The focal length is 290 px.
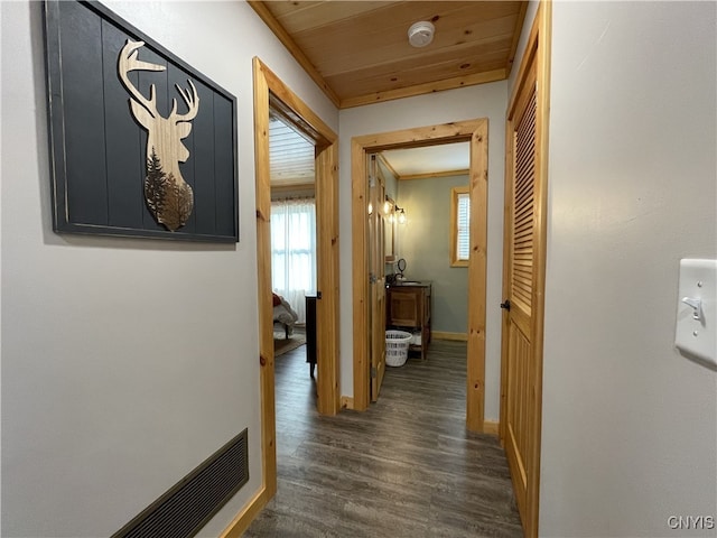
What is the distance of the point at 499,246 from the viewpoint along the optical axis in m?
1.97

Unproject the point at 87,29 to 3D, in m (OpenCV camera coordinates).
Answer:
(-0.70, -0.62, 0.75)

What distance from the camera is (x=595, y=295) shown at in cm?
67

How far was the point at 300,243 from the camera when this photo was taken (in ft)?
17.1

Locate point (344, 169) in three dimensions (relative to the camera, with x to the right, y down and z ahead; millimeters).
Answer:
(-109, -771, 2254)

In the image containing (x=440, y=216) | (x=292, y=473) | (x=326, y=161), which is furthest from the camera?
(x=440, y=216)

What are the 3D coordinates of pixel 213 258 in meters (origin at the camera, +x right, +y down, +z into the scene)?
(-0.58, -0.04, 1.16)

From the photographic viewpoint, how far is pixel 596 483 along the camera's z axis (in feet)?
2.14

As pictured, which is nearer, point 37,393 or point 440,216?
point 37,393

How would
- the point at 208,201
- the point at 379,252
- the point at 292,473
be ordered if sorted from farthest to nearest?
the point at 379,252, the point at 292,473, the point at 208,201

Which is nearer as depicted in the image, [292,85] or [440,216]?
[292,85]

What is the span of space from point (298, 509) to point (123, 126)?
5.74 feet

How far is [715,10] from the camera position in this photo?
13.4 inches

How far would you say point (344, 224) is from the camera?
227 cm

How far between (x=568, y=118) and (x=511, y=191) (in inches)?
39.3

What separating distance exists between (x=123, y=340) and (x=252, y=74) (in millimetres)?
1242

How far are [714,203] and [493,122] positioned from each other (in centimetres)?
189

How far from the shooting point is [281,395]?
2627 mm

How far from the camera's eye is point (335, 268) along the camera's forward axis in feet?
7.36

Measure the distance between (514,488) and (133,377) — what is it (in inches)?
72.0

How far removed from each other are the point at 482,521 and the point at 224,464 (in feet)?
3.98

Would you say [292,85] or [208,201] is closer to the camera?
[208,201]

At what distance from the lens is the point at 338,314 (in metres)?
2.31
